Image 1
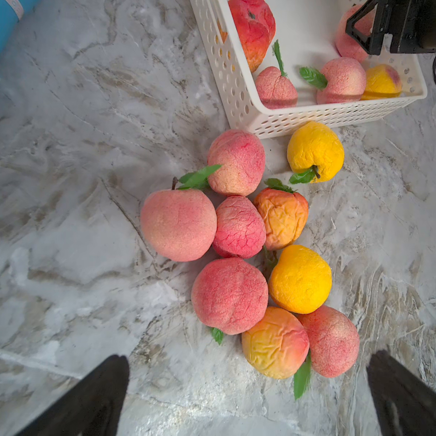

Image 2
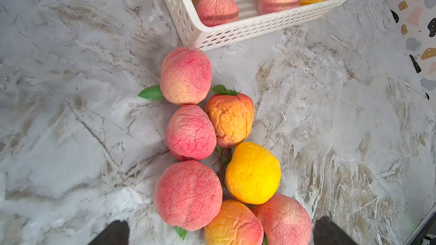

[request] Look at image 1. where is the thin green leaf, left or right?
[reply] Right
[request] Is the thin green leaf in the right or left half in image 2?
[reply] Left
